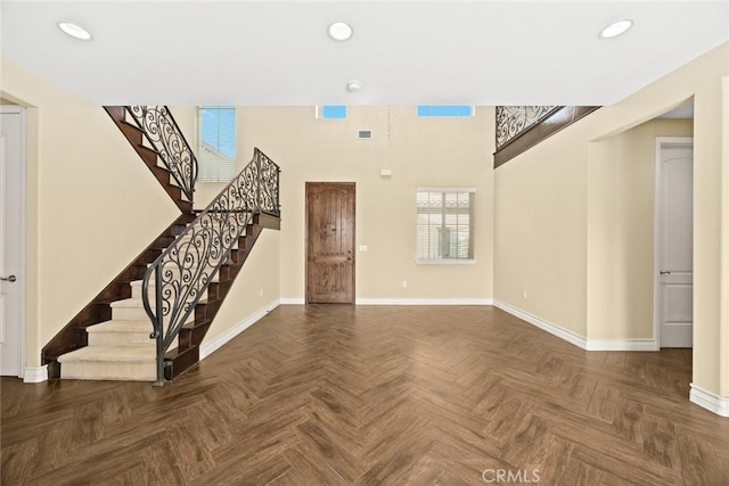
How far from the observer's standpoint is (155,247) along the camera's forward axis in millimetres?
4047

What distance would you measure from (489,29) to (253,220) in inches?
159

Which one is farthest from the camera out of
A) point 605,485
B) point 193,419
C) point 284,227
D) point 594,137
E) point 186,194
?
point 284,227

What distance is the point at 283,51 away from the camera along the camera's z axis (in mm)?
2283

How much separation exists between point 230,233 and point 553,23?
411cm

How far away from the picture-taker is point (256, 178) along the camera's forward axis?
5320 millimetres

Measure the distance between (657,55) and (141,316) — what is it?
17.7 ft

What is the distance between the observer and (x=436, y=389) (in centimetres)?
259

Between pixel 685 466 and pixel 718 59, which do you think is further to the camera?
pixel 718 59

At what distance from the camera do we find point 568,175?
12.9 feet

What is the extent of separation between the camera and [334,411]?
224cm

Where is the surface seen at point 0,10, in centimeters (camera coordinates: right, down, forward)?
(-227, -145, 185)

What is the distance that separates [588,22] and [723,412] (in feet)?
9.77

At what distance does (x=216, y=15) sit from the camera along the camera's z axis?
6.26 feet

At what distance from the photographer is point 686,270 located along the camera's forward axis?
3605 mm

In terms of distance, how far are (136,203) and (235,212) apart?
46.7 inches

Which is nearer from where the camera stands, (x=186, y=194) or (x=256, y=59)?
(x=256, y=59)

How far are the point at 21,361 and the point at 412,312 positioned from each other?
4.98m

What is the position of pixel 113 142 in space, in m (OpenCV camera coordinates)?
(-2.93, -1.17, 3.46)

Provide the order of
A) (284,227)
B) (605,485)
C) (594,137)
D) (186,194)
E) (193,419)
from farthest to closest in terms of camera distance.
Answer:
(284,227) → (186,194) → (594,137) → (193,419) → (605,485)

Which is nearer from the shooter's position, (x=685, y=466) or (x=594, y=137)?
(x=685, y=466)

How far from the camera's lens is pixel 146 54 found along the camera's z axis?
2.30m

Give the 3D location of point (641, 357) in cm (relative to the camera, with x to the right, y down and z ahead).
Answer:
(313, 130, 335)
